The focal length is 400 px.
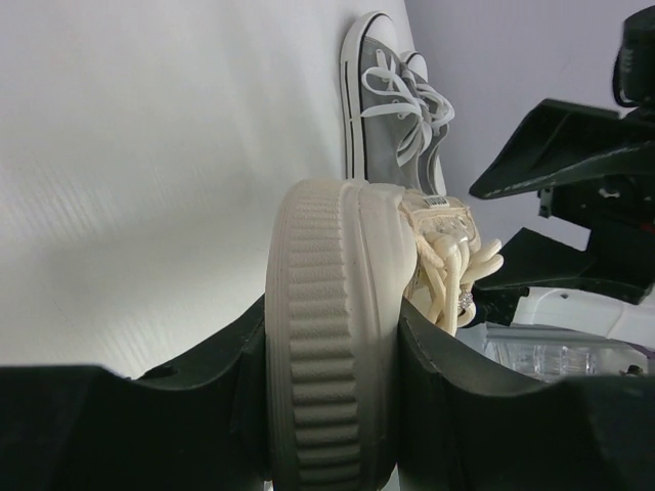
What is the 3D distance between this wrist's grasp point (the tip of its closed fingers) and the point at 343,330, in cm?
5.0

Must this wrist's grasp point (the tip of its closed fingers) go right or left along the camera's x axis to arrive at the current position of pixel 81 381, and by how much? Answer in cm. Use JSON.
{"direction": "left", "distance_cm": 2.3}

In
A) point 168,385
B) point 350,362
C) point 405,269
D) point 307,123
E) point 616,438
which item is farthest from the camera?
point 307,123

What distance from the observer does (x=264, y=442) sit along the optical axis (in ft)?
0.31

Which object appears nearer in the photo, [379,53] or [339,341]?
[339,341]

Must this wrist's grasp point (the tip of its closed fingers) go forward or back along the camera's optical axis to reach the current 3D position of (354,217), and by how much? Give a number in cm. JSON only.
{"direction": "back", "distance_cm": 2.5}

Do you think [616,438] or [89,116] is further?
[89,116]

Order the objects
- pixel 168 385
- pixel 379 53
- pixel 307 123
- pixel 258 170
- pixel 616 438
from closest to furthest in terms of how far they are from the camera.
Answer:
pixel 616 438 < pixel 168 385 < pixel 258 170 < pixel 307 123 < pixel 379 53

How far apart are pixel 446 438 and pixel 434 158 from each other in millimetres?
498

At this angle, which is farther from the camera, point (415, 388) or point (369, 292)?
point (369, 292)

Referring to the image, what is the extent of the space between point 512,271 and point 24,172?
33.2cm

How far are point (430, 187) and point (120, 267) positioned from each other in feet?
1.21

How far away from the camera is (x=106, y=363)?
0.24 meters

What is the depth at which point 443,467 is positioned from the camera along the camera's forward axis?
0.212 ft

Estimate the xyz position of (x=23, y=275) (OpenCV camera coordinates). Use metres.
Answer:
(-0.162, 0.015, 0.206)

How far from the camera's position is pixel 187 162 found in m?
0.29

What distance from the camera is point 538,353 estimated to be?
872 millimetres

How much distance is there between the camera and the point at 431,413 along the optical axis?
6.3 cm

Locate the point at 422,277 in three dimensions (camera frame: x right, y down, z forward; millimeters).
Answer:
(36, 13, 161)

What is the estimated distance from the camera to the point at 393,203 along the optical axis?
0.14m

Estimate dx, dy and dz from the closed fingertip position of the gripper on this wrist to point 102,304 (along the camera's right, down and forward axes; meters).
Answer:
(-0.138, 0.016, 0.088)

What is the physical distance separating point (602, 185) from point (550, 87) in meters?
0.45

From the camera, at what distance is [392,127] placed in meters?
0.46

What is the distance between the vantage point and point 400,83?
456mm

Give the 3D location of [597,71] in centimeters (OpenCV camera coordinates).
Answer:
(40.7, -27.0, 60.9)

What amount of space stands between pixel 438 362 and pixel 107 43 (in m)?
0.28

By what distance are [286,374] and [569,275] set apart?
0.29 metres
